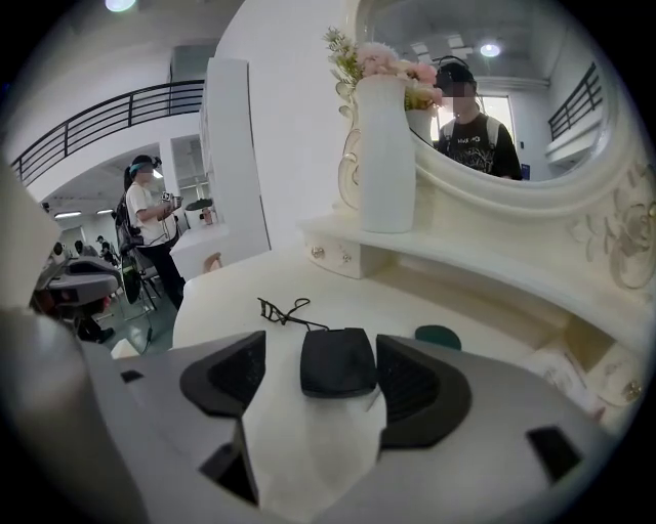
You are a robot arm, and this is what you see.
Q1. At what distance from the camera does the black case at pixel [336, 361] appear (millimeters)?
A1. roughly 125 mm

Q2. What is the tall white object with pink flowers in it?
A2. A vase.

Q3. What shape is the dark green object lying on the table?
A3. It looks round or oval, with a smooth curved edge.

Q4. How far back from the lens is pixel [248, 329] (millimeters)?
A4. roughly 191 mm

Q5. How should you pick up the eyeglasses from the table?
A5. Grip them gently by the frame, without squeezing or touching the lenses.

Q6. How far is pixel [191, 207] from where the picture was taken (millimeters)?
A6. roughly 1714 mm

